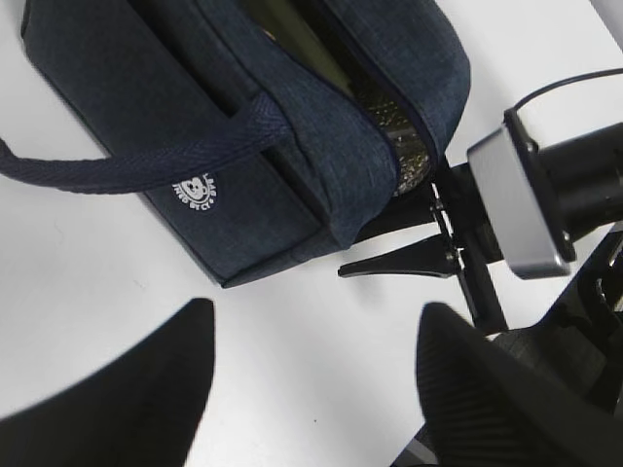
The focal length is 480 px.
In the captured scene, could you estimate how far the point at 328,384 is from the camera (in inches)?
15.17

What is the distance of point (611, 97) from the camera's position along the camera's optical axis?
1.982 ft

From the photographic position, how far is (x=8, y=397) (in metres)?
0.305

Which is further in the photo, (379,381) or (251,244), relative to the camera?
(379,381)

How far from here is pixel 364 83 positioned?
321mm

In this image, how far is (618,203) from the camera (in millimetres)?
232

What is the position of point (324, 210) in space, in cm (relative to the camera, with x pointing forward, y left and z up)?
(22.2, -0.6, 0.3)

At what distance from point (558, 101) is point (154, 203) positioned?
47.4 cm

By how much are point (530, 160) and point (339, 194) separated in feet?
0.319

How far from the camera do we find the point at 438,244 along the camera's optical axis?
0.294m

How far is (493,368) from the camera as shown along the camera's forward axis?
0.086 metres

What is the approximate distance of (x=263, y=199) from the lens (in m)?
0.251

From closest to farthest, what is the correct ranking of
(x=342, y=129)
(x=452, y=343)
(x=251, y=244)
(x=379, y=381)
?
(x=452, y=343), (x=342, y=129), (x=251, y=244), (x=379, y=381)

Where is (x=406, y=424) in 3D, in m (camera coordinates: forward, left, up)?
(0.402, -0.079, -0.173)

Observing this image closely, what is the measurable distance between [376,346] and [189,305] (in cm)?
32.2

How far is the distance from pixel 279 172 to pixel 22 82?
23.2 centimetres

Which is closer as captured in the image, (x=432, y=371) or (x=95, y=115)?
(x=432, y=371)

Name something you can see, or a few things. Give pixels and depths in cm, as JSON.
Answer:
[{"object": "cucumber", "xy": [292, 34], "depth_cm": 30.6}]
